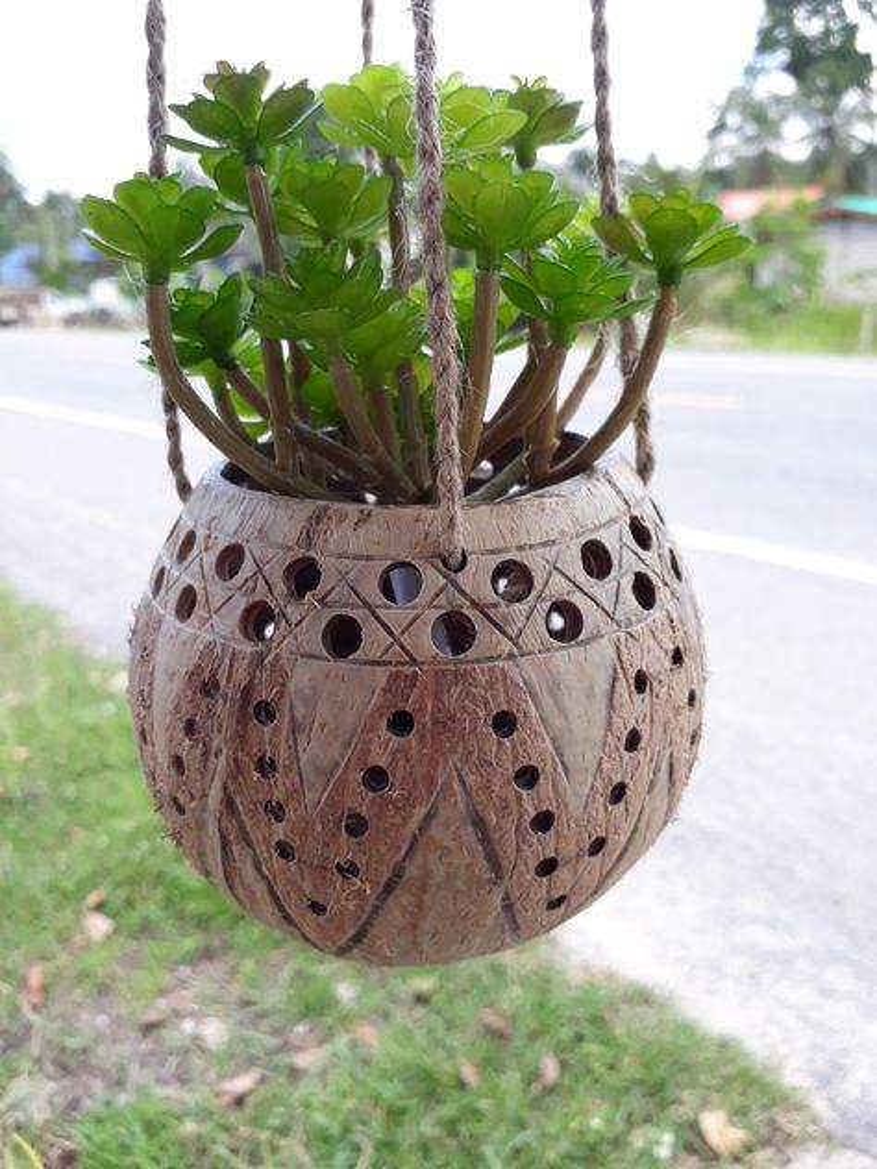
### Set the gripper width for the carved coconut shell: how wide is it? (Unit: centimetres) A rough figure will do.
12 cm

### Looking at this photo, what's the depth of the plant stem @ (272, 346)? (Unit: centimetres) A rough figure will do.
39 cm

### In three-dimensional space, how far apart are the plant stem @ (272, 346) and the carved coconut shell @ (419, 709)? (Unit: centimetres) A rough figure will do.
9 cm

